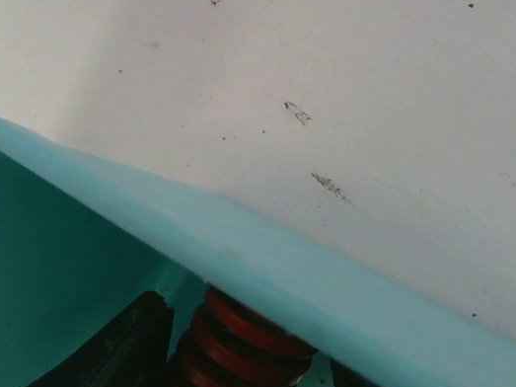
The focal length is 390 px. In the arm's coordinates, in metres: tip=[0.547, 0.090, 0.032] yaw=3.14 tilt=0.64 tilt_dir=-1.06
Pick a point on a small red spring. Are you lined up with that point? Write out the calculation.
Small red spring: pixel (238, 365)
Spot straight below the gripper: (245, 314)
Error right in the picture ≈ 0.005 m
Error up in the picture ≈ -0.005 m
Picture right, in the arm's axes = (cos(yaw), sin(yaw)) = (cos(3.14), sin(3.14)) = (-1.000, 0.002)
Picture up, in the arm's axes = (-sin(yaw), cos(yaw)) = (-0.002, -1.000)
Move = error right × picture right + error up × picture up = 0.005 × (-1.000, 0.002) + (-0.005) × (-0.002, -1.000) = (-0.005, 0.005) m
Target = tip + move = (0.547, 0.090) + (-0.005, 0.005) = (0.542, 0.095) m
Distance to move = √((-0.005)² + 0.005²) = 0.007 m
Lined up (within 0.02 m)? 0.007 < 0.02, so yes
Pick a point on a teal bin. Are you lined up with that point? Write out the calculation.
Teal bin: pixel (17, 222)
Spot straight below the gripper: (245, 314)
Error right in the picture ≈ -0.032 m
Error up in the picture ≈ 0.024 m
Picture right, in the arm's axes = (cos(yaw), sin(yaw)) = (cos(3.14), sin(3.14)) = (-1.000, 0.002)
Picture up, in the arm's axes = (-sin(yaw), cos(yaw)) = (-0.002, -1.000)
Move = error right × picture right + error up × picture up = -0.032 × (-1.000, 0.002) + 0.024 × (-0.002, -1.000) = (0.032, -0.024) m
Target = tip + move = (0.547, 0.090) + (0.032, -0.024) = (0.579, 0.066) m
Distance to move = √(0.032² + (-0.024)²) = 0.040 m
Lined up (within 0.02 m)? 0.040 ≥ 0.02, so no
